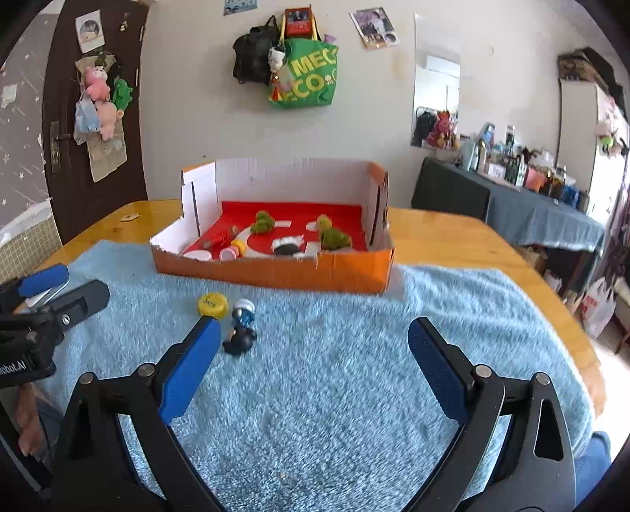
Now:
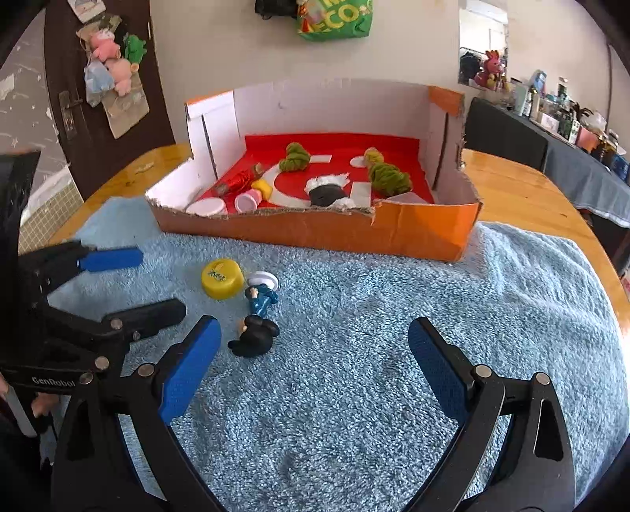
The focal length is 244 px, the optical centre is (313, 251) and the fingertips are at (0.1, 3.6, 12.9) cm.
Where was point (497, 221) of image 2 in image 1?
[421, 264]
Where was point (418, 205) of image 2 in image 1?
[346, 254]
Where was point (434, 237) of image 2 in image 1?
[361, 275]
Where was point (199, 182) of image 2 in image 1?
[187, 237]
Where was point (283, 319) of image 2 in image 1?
[258, 331]
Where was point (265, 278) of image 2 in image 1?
[246, 304]
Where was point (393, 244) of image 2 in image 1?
[332, 283]
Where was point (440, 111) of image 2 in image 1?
[375, 184]
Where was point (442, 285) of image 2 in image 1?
[370, 307]
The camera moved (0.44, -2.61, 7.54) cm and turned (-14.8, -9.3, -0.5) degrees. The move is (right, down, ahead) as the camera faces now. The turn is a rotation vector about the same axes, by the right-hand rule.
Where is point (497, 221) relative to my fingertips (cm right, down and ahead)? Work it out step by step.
Match in image 1: (421, 264)
Lens distortion: too large to triangulate
Depth ≈ 19.2 cm
Right of the camera ≈ 18.5 cm
Down from the camera ≈ -2.9 cm
From the fingertips = (right, down, depth) − fingertips = (18.5, -2.9, 19.2) − (0.1, 3.6, 12.9) = (18.4, -6.5, 6.3) cm
Between the fingers? no
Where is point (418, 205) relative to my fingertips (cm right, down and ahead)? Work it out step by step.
Match in image 1: (346, 254)
Lens distortion: too large to triangulate
Depth ≈ 12.6 cm
Right of the camera ≈ 5.9 cm
Down from the camera ≈ -2.5 cm
From the fingertips = (right, down, depth) − fingertips = (5.9, -2.5, 12.6) − (0.1, 3.6, 12.9) = (5.8, -6.1, -0.3) cm
Between the fingers? no
